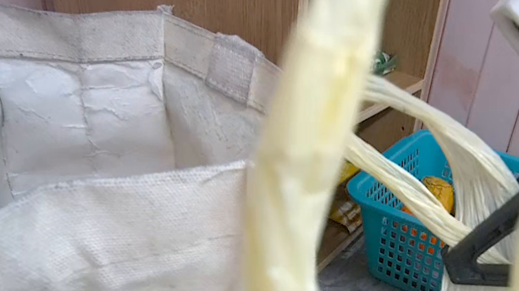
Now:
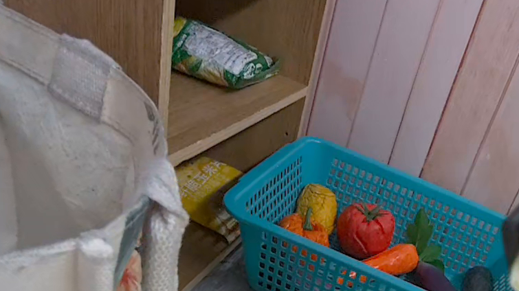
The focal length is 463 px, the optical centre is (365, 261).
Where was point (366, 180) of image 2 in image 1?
hidden
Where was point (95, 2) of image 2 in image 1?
[242, 5]
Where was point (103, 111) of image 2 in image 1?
[249, 96]
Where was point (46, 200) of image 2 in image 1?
hidden
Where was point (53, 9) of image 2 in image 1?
[208, 17]
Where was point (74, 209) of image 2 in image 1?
hidden
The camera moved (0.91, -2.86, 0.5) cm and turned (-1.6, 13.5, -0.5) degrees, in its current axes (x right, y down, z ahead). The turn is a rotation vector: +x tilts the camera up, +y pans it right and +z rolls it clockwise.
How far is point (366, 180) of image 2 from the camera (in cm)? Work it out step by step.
Match in image 1: hidden, so can't triangulate
Depth ≈ 65.7 cm
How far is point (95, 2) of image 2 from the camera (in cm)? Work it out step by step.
Match in image 1: (242, 5)
Lens distortion: small, but non-square pixels can throw off triangulation
Depth ≈ 29.4 cm
